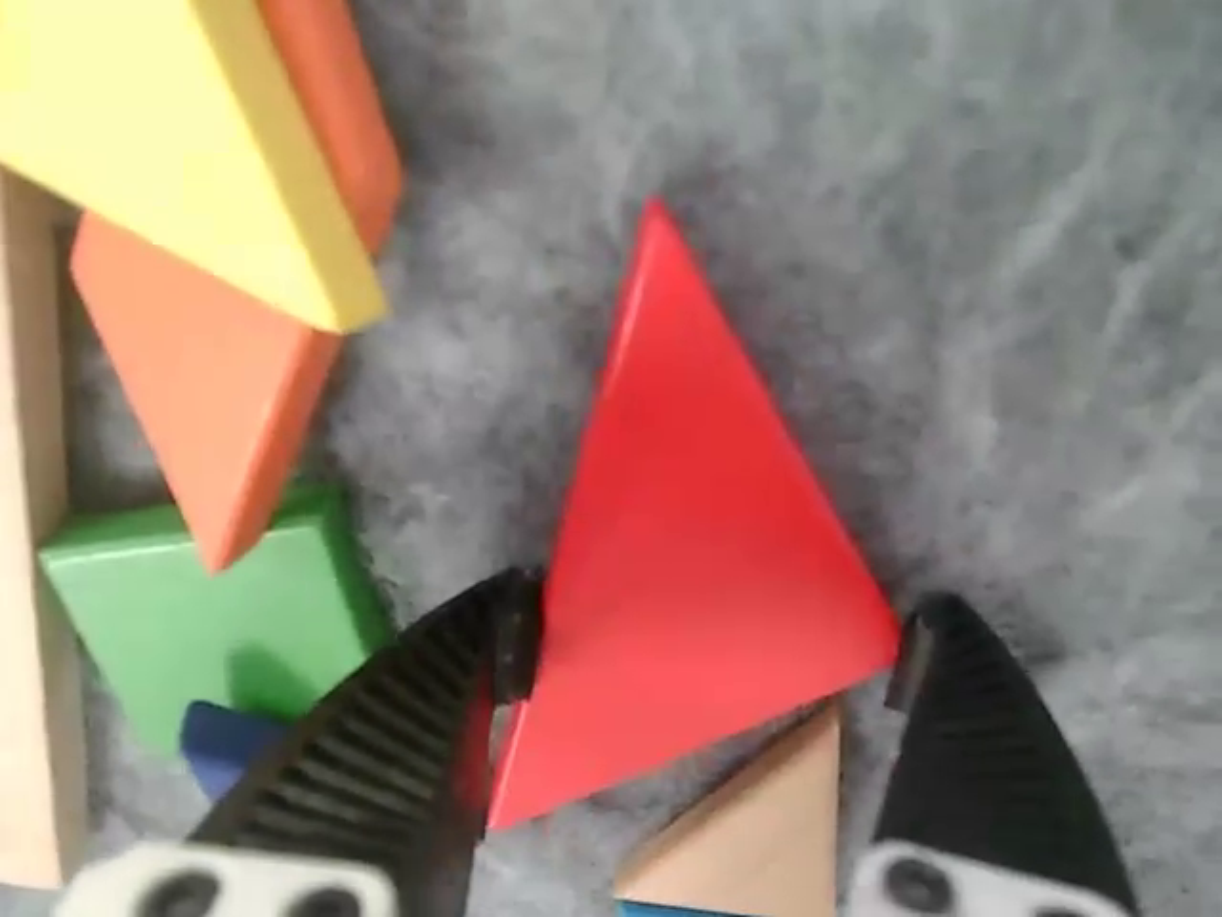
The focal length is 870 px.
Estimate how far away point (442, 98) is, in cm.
8.7
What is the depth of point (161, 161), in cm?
7.1
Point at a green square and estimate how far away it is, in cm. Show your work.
Position in the image: (256, 639)
Opposite edges: (87, 646), (362, 567)
Size in pixels = sqrt((362 - 87)^2 + (646 - 567)^2) = 286 px
True size: about 3.7 cm
Distance from the camera = focal length * true size / size in pixels = 870 * 3.7 / 286 = 11.3 cm
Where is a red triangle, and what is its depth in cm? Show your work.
Position in the image: (715, 602)
Opposite edges: (566, 512), (879, 591)
Size in pixels = sqrt((879 - 566)^2 + (591 - 512)^2) = 323 px
True size: about 4.0 cm
Distance from the camera = focal length * true size / size in pixels = 870 * 4.0 / 323 = 10.8 cm
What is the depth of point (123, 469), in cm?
11.2
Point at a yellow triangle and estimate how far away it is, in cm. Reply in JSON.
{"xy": [149, 109], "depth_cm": 7.0}
